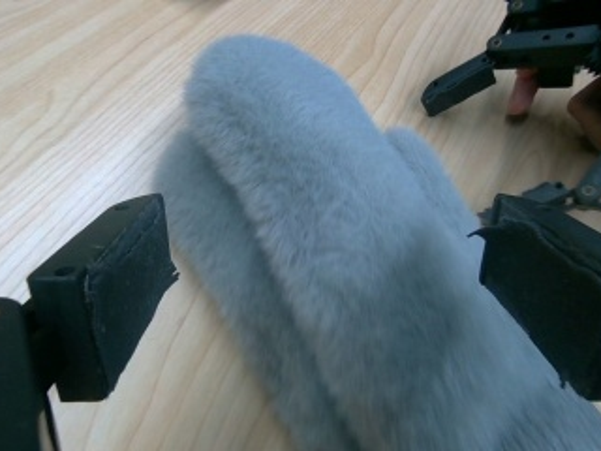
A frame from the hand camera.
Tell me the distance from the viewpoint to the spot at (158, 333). approx. 16.0 cm
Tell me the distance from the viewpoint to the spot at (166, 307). approx. 16.5 cm
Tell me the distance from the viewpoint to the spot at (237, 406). approx. 15.5 cm
